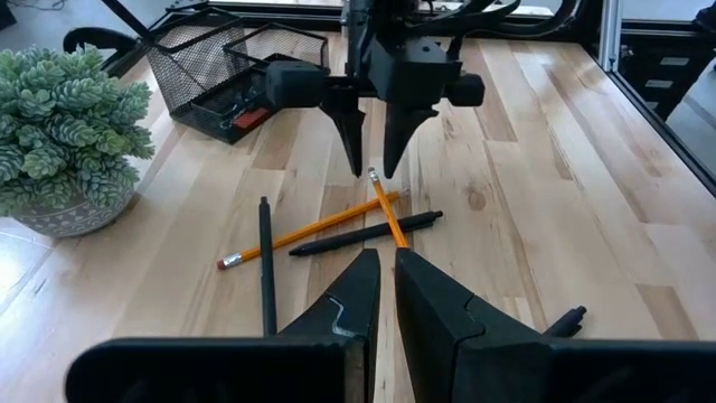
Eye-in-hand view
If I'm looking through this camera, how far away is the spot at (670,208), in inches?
14.1 in.
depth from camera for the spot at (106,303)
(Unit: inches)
10.7 in.
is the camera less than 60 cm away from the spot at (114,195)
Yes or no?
Yes.
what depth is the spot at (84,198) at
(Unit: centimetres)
28.8 cm.
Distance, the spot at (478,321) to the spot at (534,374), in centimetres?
2.6 cm.
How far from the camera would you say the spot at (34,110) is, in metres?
0.246 m.
